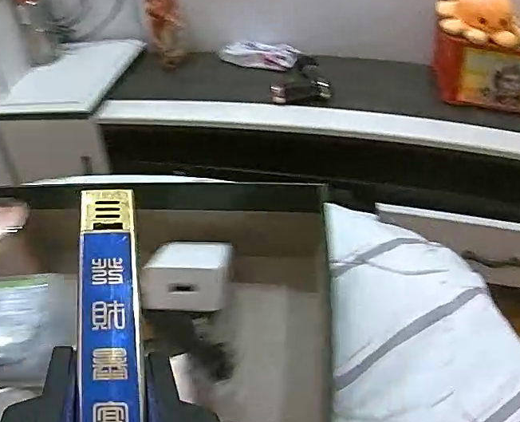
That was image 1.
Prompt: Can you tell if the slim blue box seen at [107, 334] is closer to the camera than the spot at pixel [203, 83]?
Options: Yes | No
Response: Yes

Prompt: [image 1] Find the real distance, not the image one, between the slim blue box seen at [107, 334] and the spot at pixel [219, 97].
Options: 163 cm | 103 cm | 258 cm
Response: 103 cm

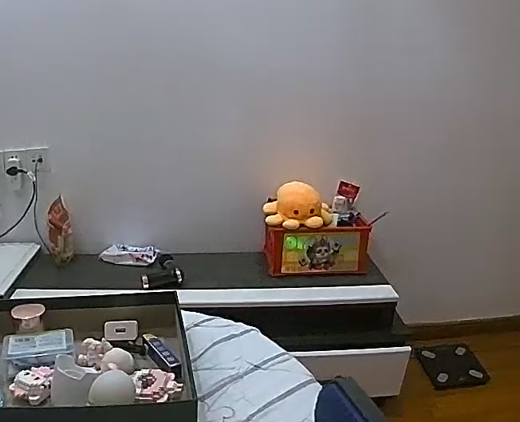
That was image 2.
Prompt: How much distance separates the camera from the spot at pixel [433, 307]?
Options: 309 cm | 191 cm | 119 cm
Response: 191 cm

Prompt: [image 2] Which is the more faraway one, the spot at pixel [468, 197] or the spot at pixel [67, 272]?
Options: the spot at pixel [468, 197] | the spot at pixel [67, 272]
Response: the spot at pixel [468, 197]

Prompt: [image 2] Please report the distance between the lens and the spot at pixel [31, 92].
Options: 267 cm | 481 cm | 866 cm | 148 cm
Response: 148 cm

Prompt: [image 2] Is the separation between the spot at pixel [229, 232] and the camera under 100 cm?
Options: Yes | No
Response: No

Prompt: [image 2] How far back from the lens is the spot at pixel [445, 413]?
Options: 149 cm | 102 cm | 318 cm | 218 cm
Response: 149 cm

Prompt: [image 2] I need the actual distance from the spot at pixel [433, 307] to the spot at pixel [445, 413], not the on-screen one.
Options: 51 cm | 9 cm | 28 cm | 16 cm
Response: 51 cm

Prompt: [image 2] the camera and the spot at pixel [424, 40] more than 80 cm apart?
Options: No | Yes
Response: Yes

